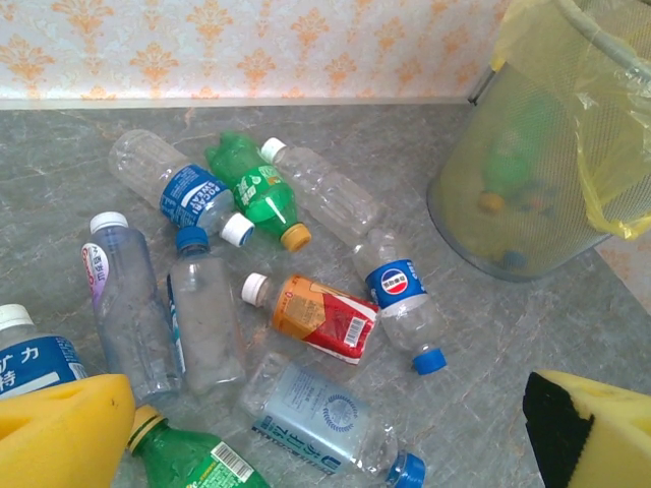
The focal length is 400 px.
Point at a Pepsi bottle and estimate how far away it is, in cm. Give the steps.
Location: (412, 320)
Edges: (366, 234), (437, 369)
Size in pixels = √((437 - 366)² + (369 - 234)²) = 153 px
Real size ≈ 15.6 cm
Depth = focal length × real size / size in pixels = 400 × 15.6 / 153 = 40.8 cm
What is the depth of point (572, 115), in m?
0.354
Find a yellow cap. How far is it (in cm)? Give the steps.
Location: (297, 236)
Edges: (285, 246), (307, 228)
Size in pixels = √((307 - 285)² + (246 - 228)²) = 28 px
Real size ≈ 3.0 cm
Depth = focal length × real size / size in pixels = 400 × 3.0 / 28 = 42.9 cm
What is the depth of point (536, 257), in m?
0.486
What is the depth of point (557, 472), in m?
0.080
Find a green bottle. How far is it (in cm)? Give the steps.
Location: (262, 195)
Edges: (219, 140), (302, 245)
Size in pixels = √((302 - 219)² + (245 - 140)²) = 134 px
Real size ≈ 15.4 cm
Depth = focal length × real size / size in pixels = 400 × 15.4 / 134 = 46.0 cm
